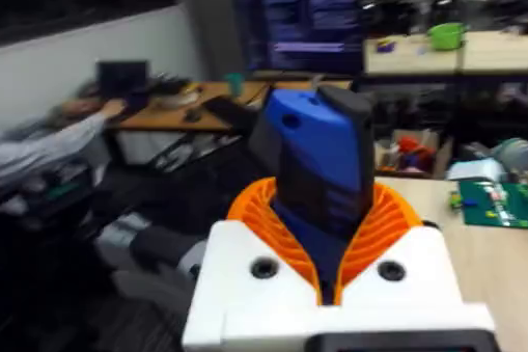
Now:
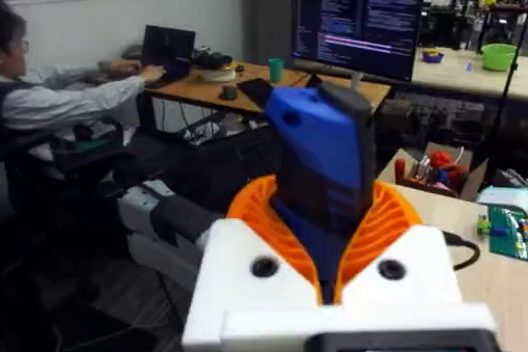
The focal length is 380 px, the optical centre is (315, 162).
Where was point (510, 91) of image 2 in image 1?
[464, 67]
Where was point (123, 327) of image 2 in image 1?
out of view
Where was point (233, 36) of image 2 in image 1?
[188, 58]
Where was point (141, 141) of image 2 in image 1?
[113, 177]
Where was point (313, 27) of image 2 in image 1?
[263, 37]
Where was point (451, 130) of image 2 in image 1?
[418, 113]
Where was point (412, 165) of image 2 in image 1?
[382, 154]
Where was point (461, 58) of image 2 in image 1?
[411, 43]
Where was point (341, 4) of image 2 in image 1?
[286, 11]
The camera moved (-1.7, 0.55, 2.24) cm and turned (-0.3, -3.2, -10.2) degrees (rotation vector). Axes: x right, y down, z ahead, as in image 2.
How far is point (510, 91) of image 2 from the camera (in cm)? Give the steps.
Same point in image 1: (464, 67)
Lens distortion: small
Corrected for the turn = (464, 67) rotated by (0.3, 3.2, 10.2) degrees = (504, 93)
Parallax in x = 504 − 510 = -6 px, too small to triangulate
Estimated depth ≈ 177.3 cm
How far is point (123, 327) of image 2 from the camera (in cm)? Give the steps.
Same point in image 1: out of view, so can't triangulate
Estimated depth ≈ 143.5 cm
